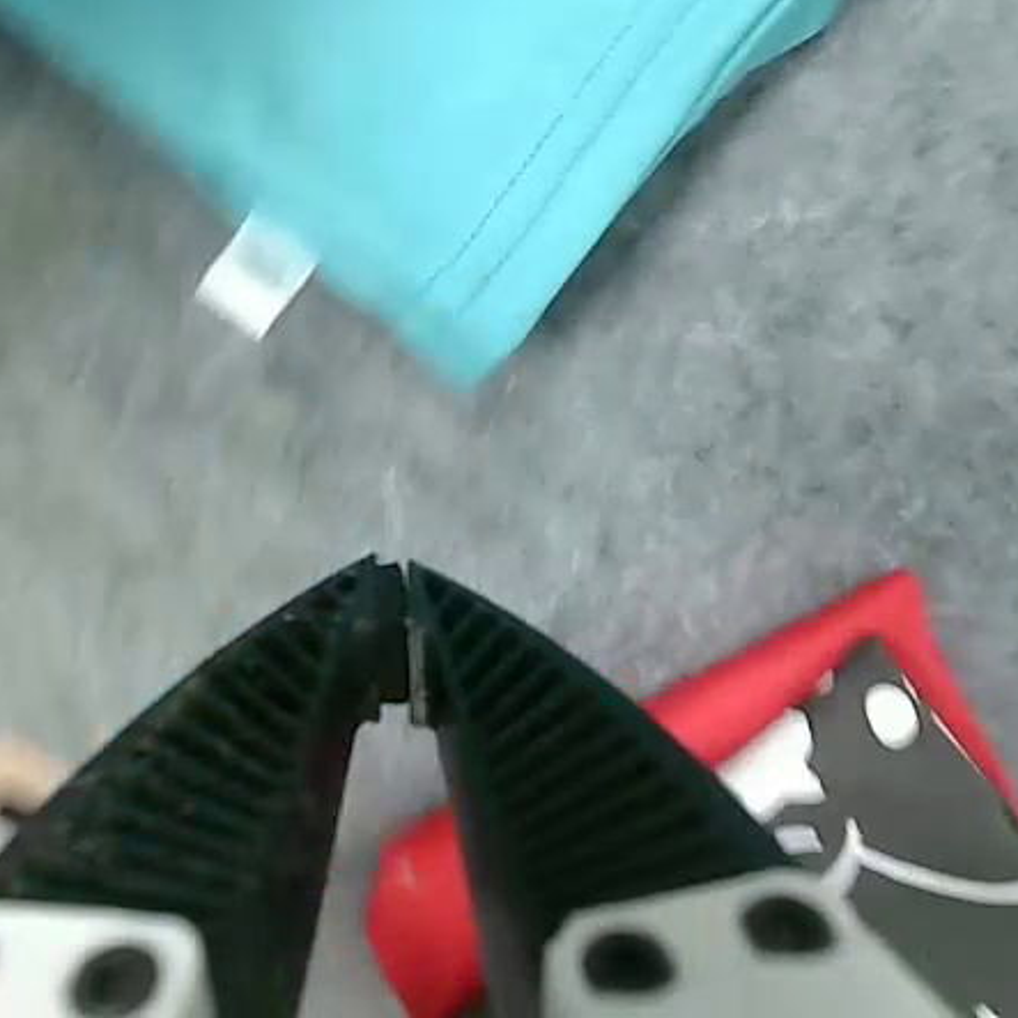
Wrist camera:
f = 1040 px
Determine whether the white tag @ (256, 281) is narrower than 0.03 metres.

Yep.

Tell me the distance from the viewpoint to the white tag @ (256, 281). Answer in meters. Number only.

0.204

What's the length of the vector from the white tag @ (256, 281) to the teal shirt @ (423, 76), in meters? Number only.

0.050

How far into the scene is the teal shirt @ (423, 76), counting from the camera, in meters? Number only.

0.193

